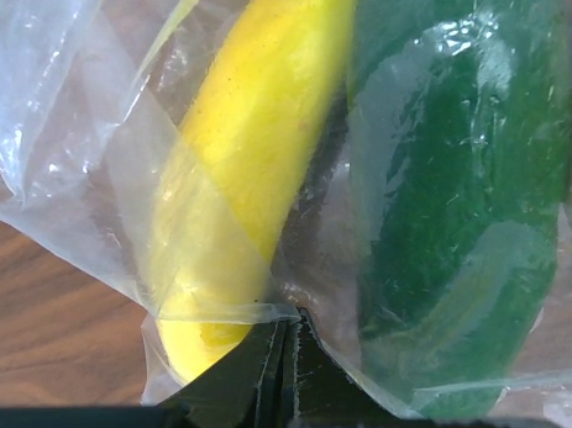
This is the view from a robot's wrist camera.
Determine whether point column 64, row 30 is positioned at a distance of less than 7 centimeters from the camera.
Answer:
No
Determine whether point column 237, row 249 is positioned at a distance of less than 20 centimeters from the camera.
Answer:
Yes
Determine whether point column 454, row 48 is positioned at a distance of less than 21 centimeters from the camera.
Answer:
Yes
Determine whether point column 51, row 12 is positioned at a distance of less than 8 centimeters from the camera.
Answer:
No
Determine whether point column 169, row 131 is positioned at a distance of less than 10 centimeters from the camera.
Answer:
No
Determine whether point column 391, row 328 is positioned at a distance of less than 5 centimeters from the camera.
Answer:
No
